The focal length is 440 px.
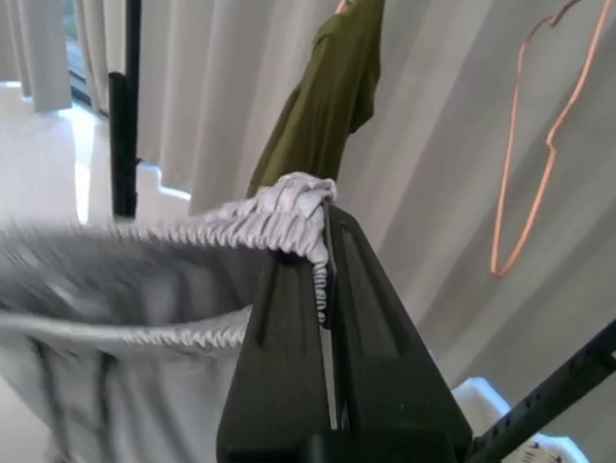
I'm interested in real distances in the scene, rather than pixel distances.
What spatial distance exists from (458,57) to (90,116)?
5.139 feet

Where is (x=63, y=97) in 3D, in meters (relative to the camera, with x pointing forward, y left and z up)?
(1.802, 1.044, 0.573)

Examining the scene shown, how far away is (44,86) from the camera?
1.731 meters

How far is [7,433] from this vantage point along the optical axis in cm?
89.0

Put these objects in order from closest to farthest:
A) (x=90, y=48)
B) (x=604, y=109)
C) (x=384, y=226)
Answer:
(x=604, y=109), (x=384, y=226), (x=90, y=48)

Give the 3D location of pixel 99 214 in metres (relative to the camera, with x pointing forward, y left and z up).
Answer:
(1.439, 0.701, 0.058)

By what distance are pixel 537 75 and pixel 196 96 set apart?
37.50 inches

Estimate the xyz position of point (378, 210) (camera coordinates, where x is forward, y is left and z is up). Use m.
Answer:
(1.218, -0.191, 0.058)

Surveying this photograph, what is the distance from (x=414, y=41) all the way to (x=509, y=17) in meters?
0.191

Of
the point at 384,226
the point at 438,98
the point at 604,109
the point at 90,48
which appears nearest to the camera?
the point at 604,109

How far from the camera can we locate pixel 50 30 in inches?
64.25

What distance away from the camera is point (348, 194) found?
1246 millimetres

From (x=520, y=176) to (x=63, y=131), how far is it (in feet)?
5.472

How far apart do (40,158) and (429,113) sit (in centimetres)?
138.2

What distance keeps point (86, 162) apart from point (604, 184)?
1614 mm

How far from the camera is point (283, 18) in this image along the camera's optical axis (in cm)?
111.9

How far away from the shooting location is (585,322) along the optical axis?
1.040 meters

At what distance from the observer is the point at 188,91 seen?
139.2 cm

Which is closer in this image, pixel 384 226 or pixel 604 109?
pixel 604 109

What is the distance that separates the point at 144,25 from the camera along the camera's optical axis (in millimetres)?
1367

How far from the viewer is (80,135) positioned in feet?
5.709

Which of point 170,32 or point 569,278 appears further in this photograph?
point 170,32
